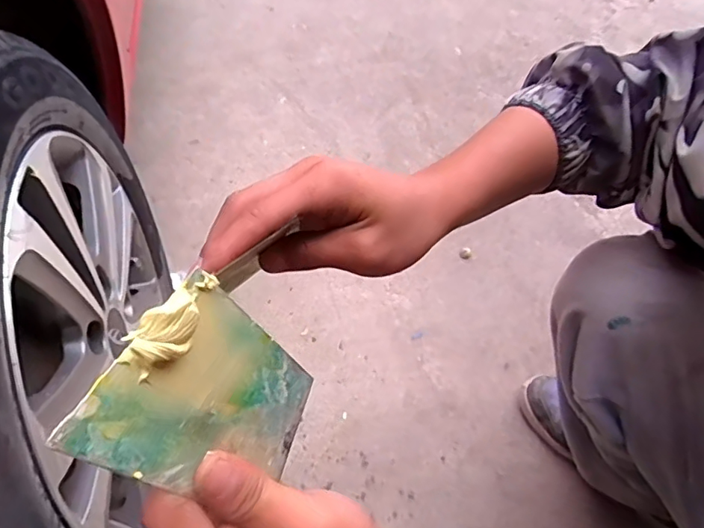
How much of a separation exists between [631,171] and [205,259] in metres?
0.304

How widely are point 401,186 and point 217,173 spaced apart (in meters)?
0.863

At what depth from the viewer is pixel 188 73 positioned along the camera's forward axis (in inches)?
50.70

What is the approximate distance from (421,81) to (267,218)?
3.788 ft

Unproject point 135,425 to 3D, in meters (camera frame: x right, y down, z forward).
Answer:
(-0.073, 0.054, 0.175)

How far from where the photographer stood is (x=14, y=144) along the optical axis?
0.365m

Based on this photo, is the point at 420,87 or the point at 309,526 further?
the point at 420,87

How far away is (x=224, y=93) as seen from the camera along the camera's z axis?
126.2 cm

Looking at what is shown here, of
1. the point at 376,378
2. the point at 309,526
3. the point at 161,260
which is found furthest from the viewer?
the point at 376,378

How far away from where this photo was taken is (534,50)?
139.2cm

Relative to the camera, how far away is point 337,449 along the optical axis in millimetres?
734

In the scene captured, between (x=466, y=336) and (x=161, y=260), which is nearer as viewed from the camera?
(x=161, y=260)

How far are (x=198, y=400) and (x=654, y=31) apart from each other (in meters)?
1.790

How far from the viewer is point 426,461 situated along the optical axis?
2.393 ft

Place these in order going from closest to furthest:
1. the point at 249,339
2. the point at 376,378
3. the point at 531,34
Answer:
the point at 249,339
the point at 376,378
the point at 531,34

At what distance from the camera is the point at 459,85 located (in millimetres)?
1297

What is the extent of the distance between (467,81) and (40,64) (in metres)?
1.079

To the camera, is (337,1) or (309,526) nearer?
(309,526)

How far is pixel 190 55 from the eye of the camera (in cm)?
134.0

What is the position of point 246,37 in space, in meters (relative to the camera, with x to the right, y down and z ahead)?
(-0.284, -0.614, 1.404)

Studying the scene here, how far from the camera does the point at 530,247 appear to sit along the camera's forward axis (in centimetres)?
100.5

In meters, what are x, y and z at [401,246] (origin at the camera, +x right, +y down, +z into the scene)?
(0.027, -0.009, 0.278)

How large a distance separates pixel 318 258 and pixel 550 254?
834mm
